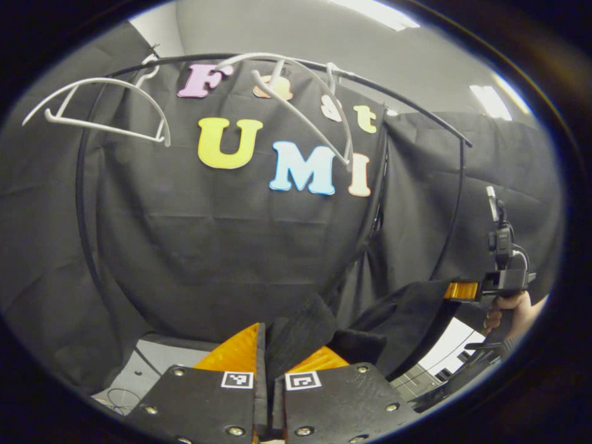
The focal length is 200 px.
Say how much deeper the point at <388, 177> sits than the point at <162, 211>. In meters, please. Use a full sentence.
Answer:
Compared with the point at <162, 211>, the point at <388, 177> is farther from the lens by 0.463m.
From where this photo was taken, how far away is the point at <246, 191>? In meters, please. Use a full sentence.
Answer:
The depth of the point at <246, 191> is 0.912m.
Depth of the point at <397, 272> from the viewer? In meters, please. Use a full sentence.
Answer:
From the lens, the point at <397, 272> is about 1.116m away.
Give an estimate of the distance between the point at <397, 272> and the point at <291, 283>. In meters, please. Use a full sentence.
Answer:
Measured point to point, the point at <397, 272> and the point at <291, 283> are 0.685m apart.
